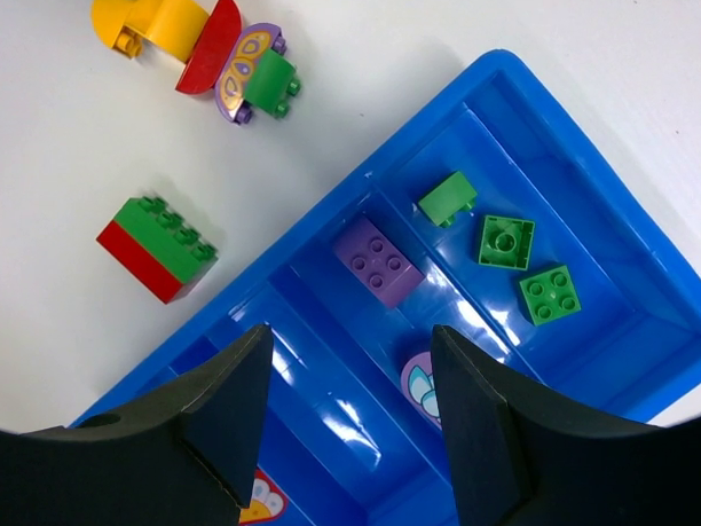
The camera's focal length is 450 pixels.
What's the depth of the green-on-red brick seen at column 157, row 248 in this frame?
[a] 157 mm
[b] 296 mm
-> [b]
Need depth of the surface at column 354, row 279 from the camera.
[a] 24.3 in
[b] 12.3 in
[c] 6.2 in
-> [b]
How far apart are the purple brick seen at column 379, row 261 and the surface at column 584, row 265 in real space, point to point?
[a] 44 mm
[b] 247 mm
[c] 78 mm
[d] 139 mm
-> [d]
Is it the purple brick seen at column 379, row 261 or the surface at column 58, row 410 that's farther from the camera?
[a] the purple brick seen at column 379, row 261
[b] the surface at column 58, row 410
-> [b]
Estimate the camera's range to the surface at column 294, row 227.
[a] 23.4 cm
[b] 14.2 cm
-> [a]
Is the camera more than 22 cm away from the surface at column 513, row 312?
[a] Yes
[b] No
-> [a]
